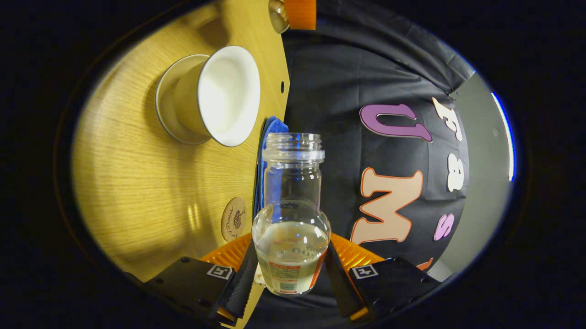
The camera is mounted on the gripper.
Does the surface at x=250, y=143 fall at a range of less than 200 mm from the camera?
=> no
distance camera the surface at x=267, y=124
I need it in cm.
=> The estimated depth of the surface at x=267, y=124 from the camera is 34 cm.
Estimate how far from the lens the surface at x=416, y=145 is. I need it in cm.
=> The estimated depth of the surface at x=416, y=145 from the camera is 49 cm.
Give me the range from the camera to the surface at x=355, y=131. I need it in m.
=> Seen from the camera, the surface at x=355, y=131 lies at a depth of 0.54 m.
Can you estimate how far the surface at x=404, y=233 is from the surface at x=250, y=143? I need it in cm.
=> In the real scene, the surface at x=250, y=143 and the surface at x=404, y=233 are separated by 73 cm, point to point.
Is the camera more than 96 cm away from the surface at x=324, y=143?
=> no
